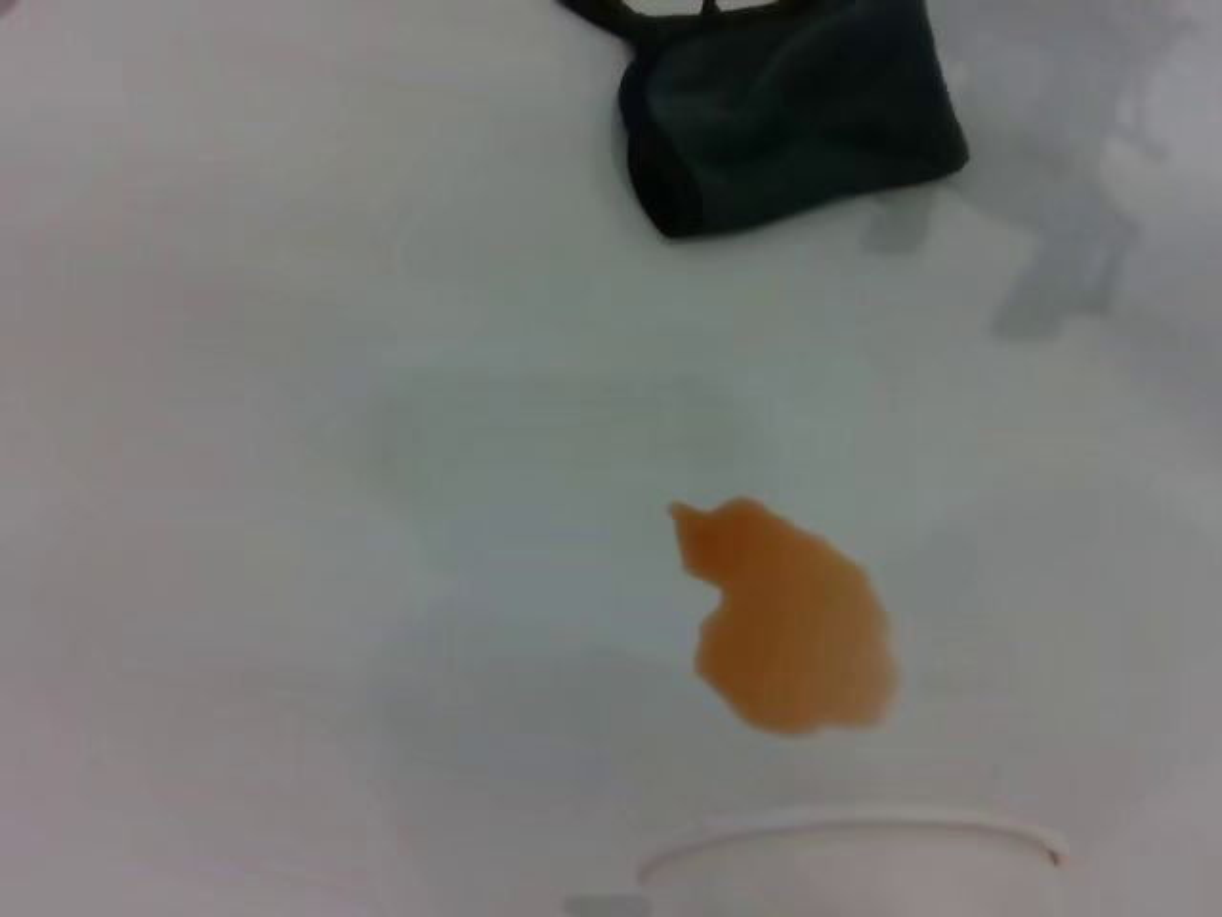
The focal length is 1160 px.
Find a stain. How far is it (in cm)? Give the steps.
Pixel: (795, 654)
Opposite edges: (703, 625), (874, 598)
Size in pixels = sqrt((874 - 703)**2 + (625 - 598)**2) = 173 px
Actual size ~ 4.4 cm
Distance from the camera = focal length * actual size / size in pixels = 1160 * 4.4 / 173 = 29.5 cm
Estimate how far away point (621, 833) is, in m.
0.248
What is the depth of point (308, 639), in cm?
27.1
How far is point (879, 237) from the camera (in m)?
0.370
